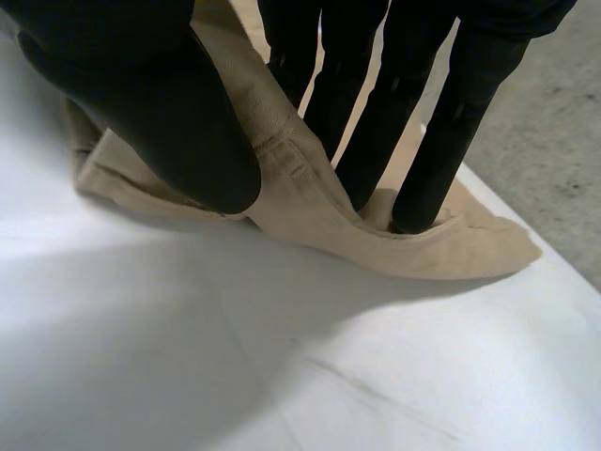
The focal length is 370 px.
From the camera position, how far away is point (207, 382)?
12.0cm

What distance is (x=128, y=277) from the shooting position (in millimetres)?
129

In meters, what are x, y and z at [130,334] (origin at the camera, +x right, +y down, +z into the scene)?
(-0.053, 0.035, 0.116)

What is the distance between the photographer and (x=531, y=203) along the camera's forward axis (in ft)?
1.769

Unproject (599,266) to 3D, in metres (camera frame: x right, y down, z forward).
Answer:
(0.409, 0.059, 0.495)

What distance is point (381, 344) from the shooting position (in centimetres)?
18.1

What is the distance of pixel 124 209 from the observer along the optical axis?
0.148m

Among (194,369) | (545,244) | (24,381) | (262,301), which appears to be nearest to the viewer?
(24,381)

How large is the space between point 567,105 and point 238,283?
55.4 centimetres

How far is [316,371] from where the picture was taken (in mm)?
148

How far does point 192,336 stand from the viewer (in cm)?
12.8

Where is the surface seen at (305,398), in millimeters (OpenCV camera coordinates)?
(3, 66, 137)

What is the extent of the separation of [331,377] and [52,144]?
14.8 centimetres

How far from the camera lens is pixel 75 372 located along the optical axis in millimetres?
102

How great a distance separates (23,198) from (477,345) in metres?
0.242

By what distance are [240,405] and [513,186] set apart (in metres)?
0.563

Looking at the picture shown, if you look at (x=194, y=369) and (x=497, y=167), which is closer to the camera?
(x=194, y=369)

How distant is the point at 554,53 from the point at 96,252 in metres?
0.614

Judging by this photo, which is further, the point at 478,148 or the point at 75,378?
the point at 478,148

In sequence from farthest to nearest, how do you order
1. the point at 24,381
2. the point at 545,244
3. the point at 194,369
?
the point at 545,244, the point at 194,369, the point at 24,381

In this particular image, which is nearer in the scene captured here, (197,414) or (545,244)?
(197,414)

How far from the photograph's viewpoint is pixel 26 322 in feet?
0.340

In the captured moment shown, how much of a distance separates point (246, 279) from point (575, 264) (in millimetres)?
544
